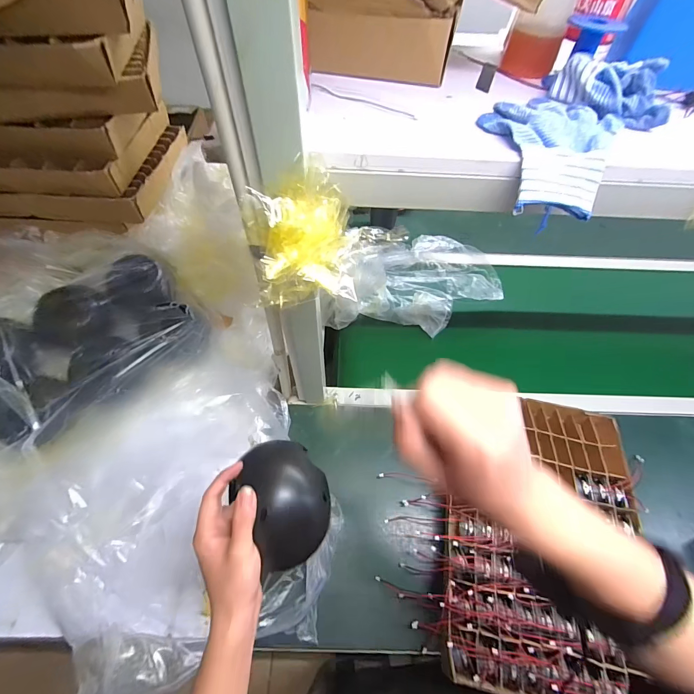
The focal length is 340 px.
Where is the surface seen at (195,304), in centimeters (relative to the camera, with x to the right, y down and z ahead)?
(-32.3, -9.1, 72.1)

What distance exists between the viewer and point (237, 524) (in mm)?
314

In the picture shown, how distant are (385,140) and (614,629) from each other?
0.452 metres

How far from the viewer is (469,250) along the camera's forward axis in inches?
35.96

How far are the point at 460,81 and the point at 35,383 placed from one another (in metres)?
0.818

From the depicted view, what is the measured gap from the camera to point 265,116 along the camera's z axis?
0.258 meters

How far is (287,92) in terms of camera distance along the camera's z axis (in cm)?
24.5

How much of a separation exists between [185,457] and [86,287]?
1.280ft

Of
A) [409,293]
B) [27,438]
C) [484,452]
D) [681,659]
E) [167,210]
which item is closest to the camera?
[484,452]

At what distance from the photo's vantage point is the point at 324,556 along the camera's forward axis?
54.3cm

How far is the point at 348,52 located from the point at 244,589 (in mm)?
588

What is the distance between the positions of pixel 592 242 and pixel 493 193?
123.2 centimetres

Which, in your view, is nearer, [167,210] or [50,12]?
[50,12]

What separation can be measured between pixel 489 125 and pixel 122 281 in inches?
27.32

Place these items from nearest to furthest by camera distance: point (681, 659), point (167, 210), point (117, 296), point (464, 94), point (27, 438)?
point (681, 659) < point (464, 94) < point (27, 438) < point (117, 296) < point (167, 210)

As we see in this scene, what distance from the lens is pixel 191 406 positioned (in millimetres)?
642

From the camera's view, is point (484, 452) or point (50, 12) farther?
point (50, 12)

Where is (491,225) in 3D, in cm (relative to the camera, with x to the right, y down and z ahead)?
(48.0, -40.6, 112.4)

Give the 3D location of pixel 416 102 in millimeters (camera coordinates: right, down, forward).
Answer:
(82, -288, 397)

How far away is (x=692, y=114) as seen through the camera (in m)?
0.404

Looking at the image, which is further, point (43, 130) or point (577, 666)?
point (43, 130)

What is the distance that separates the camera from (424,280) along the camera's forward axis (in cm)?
93.1

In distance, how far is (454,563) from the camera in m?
0.536
